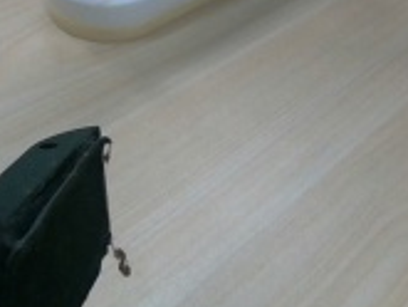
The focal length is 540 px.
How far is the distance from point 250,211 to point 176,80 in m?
0.084

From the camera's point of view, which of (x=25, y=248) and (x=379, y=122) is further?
(x=379, y=122)

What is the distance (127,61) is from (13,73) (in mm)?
54

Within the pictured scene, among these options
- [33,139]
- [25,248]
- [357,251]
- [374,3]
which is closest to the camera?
[25,248]

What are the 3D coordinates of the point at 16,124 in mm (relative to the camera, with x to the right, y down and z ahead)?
(-82, -13, 248)

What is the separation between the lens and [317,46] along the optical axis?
30.2cm

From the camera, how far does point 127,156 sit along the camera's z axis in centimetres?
24.2

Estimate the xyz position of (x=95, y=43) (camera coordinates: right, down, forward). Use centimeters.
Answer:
(-5.6, -5.8, 28.6)

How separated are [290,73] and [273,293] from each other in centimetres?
12.6

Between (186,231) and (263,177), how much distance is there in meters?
0.044

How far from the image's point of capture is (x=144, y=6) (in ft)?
0.911

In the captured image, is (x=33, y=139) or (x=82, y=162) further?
(x=33, y=139)

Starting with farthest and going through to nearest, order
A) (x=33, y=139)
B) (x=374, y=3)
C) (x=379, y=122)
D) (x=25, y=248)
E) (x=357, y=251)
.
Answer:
(x=374, y=3), (x=379, y=122), (x=33, y=139), (x=357, y=251), (x=25, y=248)

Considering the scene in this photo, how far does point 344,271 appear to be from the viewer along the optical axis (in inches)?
8.52

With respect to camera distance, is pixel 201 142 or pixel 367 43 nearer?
pixel 201 142

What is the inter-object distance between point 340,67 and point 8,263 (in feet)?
0.831

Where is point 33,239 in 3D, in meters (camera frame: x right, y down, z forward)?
(-0.021, 0.010, 0.070)

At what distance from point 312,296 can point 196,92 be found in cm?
11.5

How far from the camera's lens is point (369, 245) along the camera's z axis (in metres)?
0.224

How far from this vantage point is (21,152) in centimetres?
24.0

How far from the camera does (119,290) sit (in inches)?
8.03

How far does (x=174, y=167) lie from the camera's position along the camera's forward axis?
0.791 ft

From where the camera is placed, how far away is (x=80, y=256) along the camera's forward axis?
0.274ft
